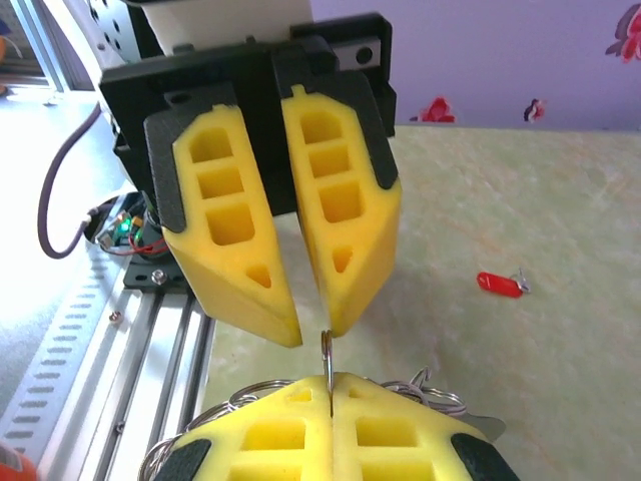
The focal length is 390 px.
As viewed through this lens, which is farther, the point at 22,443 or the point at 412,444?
the point at 22,443

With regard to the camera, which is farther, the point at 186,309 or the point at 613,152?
the point at 613,152

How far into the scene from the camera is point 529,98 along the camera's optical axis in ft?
2.23

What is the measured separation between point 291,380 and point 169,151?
9.92 inches

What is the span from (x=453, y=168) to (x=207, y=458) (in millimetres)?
532

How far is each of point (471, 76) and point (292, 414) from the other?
0.70 metres

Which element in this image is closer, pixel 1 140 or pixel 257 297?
pixel 257 297

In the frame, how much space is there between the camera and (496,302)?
1.250 ft

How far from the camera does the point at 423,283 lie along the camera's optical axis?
1.290 ft

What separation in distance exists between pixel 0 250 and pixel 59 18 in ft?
0.78

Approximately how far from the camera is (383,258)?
101 millimetres

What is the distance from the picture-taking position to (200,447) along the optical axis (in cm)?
6.2

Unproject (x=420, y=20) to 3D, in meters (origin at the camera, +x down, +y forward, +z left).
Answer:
(-0.335, 0.587, -0.147)

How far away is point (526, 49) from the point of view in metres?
0.62

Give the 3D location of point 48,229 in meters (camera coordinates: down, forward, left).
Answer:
(-0.012, 0.419, 0.298)

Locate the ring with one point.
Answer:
(328, 353)

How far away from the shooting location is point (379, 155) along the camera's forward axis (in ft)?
0.34

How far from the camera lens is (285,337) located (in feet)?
0.30
